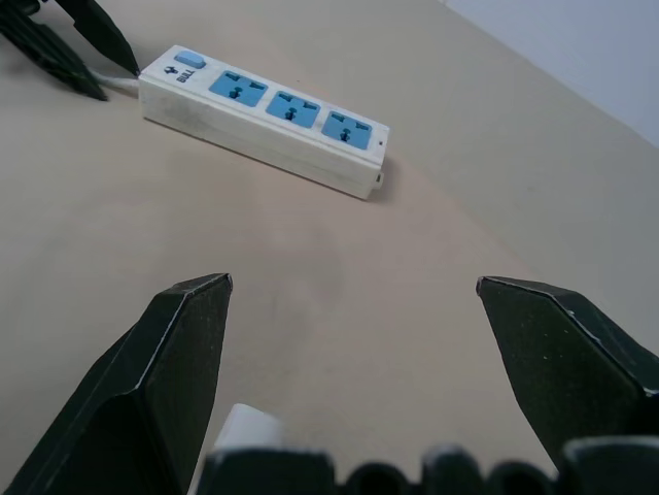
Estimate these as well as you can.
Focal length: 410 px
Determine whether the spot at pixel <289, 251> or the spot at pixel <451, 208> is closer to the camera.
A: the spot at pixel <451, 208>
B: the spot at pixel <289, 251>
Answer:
B
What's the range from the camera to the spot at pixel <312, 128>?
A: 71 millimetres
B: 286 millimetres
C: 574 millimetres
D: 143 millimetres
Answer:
B
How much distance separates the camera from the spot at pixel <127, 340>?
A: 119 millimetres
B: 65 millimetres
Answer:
B
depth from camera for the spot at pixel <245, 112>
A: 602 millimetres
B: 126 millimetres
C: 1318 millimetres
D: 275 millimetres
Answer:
D
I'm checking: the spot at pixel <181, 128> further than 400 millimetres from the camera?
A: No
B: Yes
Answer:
A
